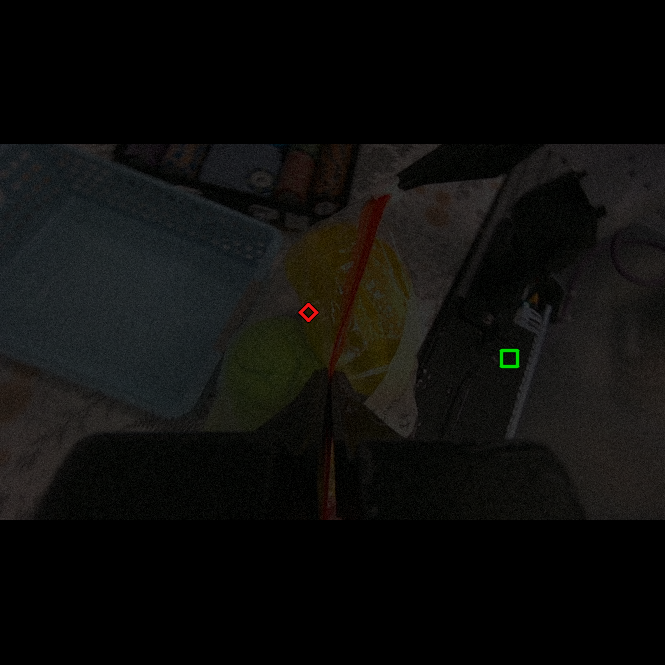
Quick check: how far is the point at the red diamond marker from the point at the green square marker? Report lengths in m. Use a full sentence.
Measured in 3D, the distance from the point at the red diamond marker to the point at the green square marker is 0.365 m.
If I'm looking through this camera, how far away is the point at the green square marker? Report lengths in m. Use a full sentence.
The range from the camera to the point at the green square marker is 0.432 m.
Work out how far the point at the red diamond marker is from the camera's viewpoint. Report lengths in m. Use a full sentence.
The distance from the camera to the point at the red diamond marker is 0.158 m.
